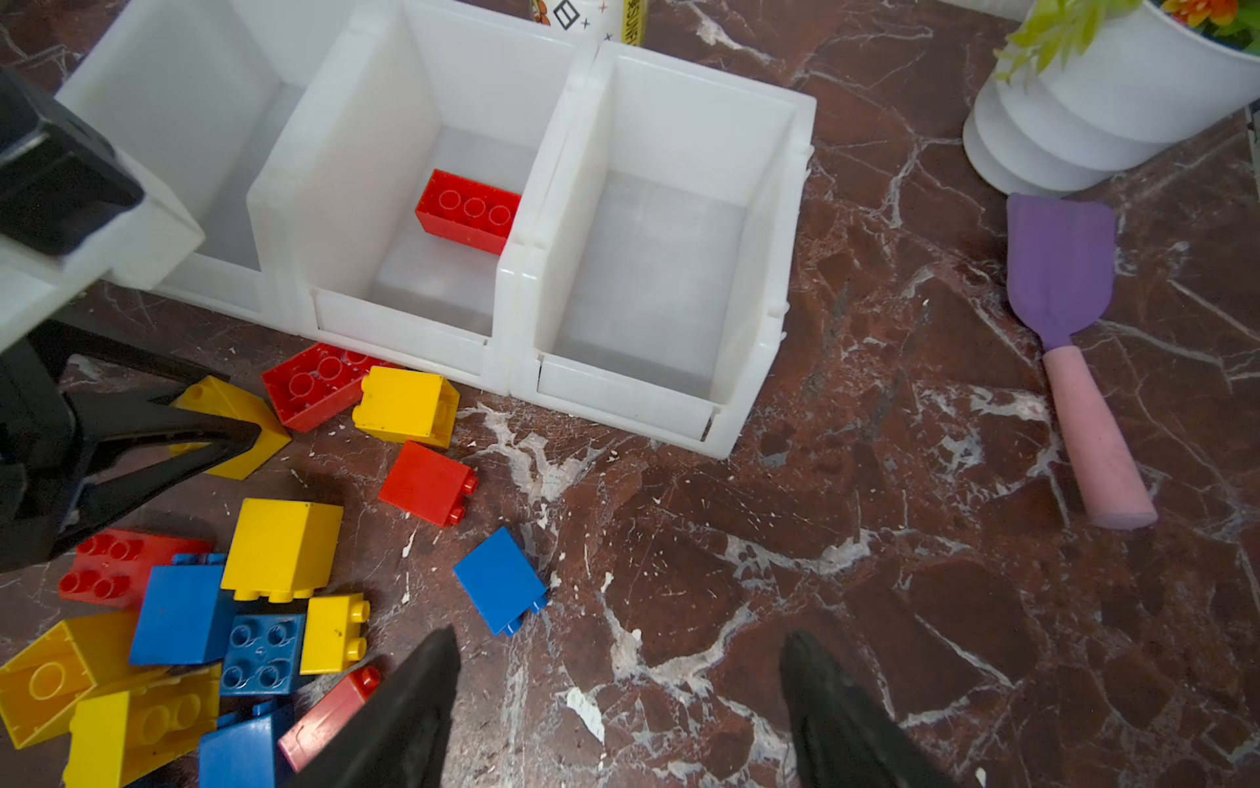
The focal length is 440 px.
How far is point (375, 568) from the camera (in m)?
0.238
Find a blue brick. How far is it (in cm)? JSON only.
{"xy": [502, 579], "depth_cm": 22.6}
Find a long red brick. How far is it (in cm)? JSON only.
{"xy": [469, 212], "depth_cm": 27.6}
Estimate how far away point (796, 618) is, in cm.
24.1
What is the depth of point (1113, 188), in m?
0.333
